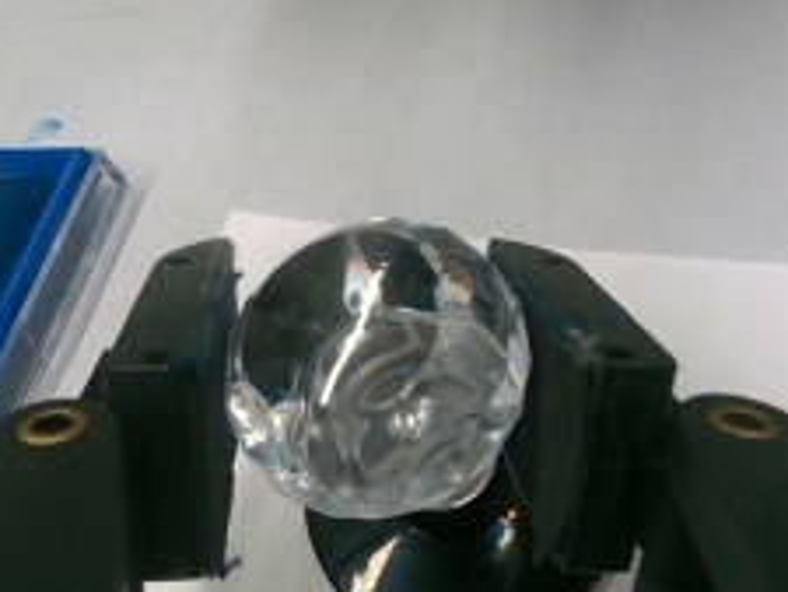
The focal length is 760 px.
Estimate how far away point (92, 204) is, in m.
0.20
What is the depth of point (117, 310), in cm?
18.7
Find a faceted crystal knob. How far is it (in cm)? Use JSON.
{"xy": [379, 341], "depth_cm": 7.2}
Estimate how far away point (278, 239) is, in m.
0.18
